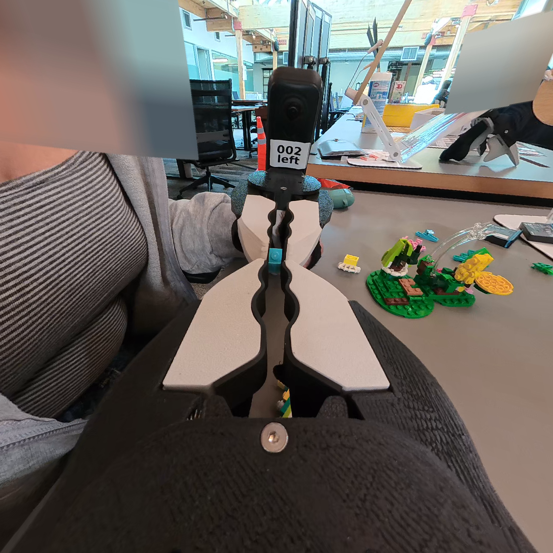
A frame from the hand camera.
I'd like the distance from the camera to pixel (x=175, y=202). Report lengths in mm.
The camera is 341 mm from pixel (x=175, y=202).
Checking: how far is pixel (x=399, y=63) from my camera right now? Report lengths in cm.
It's about 466.8 cm away.
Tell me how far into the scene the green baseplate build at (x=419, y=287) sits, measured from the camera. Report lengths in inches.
10.4 in.
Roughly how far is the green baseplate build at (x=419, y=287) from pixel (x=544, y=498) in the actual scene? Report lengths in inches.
roughly 6.9 in
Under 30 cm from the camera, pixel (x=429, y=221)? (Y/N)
N
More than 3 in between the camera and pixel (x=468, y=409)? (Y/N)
Y
